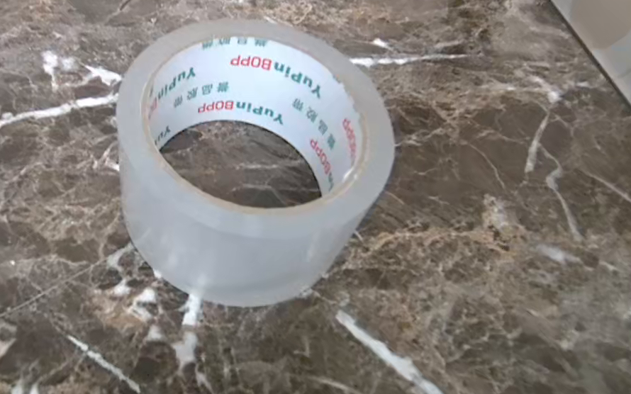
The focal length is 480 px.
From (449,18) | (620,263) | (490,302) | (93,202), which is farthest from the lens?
(449,18)

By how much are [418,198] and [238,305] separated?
9.5 cm

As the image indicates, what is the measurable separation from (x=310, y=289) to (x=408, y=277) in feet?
0.130

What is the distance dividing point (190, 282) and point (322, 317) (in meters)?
0.050

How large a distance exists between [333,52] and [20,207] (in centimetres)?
13.6

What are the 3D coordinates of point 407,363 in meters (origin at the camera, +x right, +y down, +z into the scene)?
(0.029, 0.054, 0.183)

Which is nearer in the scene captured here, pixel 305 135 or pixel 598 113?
pixel 305 135

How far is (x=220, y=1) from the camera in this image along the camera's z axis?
272mm

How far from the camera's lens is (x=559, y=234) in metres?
0.238

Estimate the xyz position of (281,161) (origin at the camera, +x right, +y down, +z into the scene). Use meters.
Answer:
(-0.016, -0.014, 0.215)

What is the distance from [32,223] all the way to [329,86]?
125mm

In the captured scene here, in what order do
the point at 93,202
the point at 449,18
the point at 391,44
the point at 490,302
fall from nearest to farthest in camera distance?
1. the point at 93,202
2. the point at 490,302
3. the point at 391,44
4. the point at 449,18

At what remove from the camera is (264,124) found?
0.219 meters

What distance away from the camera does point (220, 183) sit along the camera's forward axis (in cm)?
19.9

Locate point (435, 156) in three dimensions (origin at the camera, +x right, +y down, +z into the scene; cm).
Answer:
(5.1, -1.7, 24.5)

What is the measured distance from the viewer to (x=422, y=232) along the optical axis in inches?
8.56

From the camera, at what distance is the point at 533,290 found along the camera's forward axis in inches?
8.56

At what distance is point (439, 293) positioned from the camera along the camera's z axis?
203 mm

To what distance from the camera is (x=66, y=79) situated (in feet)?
0.679

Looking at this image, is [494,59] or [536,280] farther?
[494,59]

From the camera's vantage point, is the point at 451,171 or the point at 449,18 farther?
the point at 449,18

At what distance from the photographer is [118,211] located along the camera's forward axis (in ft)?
0.584

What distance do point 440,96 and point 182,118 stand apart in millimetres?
137
